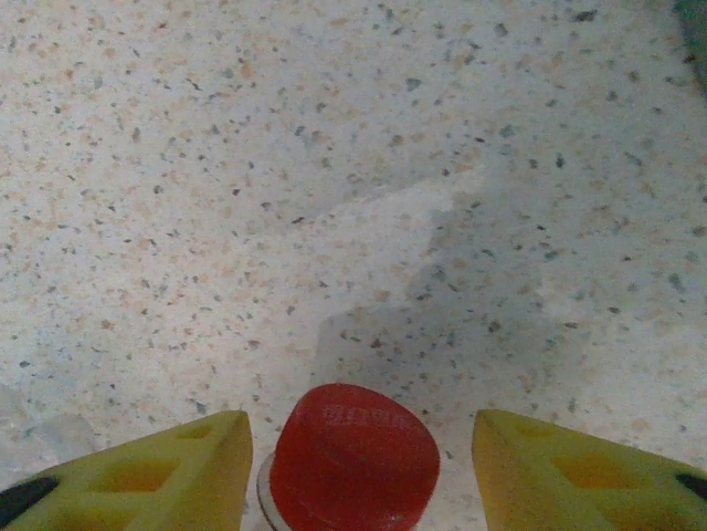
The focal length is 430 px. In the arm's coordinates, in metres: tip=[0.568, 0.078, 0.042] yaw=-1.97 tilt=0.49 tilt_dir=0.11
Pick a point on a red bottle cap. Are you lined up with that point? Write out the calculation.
Red bottle cap: at (354, 454)
Where the gripper would land: (361, 430)
Error right in the picture ≈ -0.001 m
Error up in the picture ≈ -0.004 m
Picture right, in the arm's axes = (cos(yaw), sin(yaw)) = (cos(-1.97), sin(-1.97)) = (-0.389, -0.921)
Picture up, in the arm's axes = (-sin(yaw), cos(yaw)) = (0.921, -0.389)
Move = error right × picture right + error up × picture up = -0.001 × (-0.389, -0.921) + (-0.004) × (0.921, -0.389) = (-0.003, 0.002) m
New position = tip + move = (0.568, 0.078) + (-0.003, 0.002) = (0.565, 0.080) m
Length of the move = √((-0.003)² + 0.002²) = 0.004 m
Lined up (within 0.02 m)? 0.004 < 0.02, so yes
